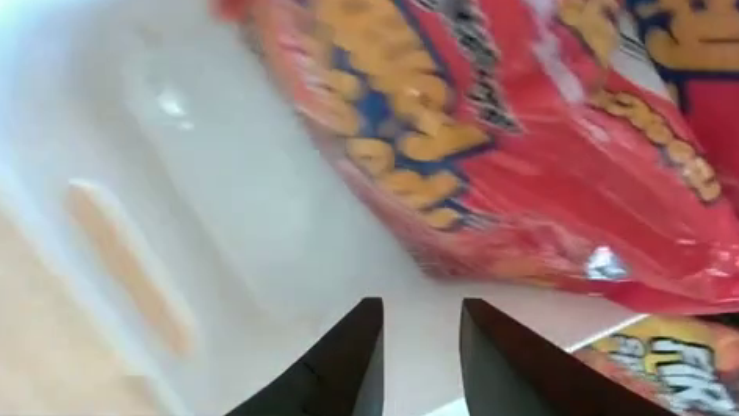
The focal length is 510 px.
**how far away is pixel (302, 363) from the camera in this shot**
Maybe 7.3 centimetres.

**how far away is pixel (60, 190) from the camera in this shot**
Maybe 18.9 centimetres.

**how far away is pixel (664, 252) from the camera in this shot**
Maybe 11.5 centimetres.

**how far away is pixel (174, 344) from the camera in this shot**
Maybe 21.2 centimetres.

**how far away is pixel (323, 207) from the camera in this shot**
Maybe 20.0 centimetres.

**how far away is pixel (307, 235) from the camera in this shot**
Maybe 20.3 centimetres.

